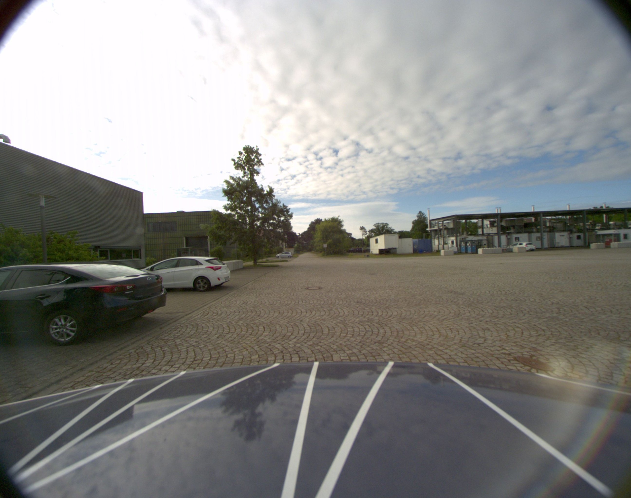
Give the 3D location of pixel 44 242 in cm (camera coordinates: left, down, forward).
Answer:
(1398, -48, 1140)

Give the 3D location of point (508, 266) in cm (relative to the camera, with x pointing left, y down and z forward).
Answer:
(-1393, 108, 1610)

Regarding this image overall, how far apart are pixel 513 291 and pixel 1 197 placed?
26889 mm

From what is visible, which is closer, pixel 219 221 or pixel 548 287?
pixel 548 287

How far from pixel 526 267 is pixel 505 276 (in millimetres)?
4894

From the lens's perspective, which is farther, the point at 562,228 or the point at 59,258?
the point at 562,228

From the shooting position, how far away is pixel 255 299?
26.9ft

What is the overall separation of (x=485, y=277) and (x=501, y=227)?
46676 mm

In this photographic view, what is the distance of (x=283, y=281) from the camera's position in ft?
43.0

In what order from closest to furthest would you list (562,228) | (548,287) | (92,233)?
(548,287)
(92,233)
(562,228)

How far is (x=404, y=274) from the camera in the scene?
1541 centimetres

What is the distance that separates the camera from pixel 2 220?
1312 centimetres

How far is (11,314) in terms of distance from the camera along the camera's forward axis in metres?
3.74

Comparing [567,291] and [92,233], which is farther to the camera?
[92,233]

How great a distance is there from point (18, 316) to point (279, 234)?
22639mm

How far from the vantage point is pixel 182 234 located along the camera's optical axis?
44.2m

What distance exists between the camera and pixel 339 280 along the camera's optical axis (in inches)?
552

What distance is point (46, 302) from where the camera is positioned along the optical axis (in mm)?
3778

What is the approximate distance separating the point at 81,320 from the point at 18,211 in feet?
59.7

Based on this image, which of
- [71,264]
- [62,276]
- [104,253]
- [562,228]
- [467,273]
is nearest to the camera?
[62,276]

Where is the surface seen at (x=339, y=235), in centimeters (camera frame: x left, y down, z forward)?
(-593, -412, 5804)

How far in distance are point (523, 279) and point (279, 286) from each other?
11947mm

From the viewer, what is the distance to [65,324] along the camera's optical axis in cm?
379
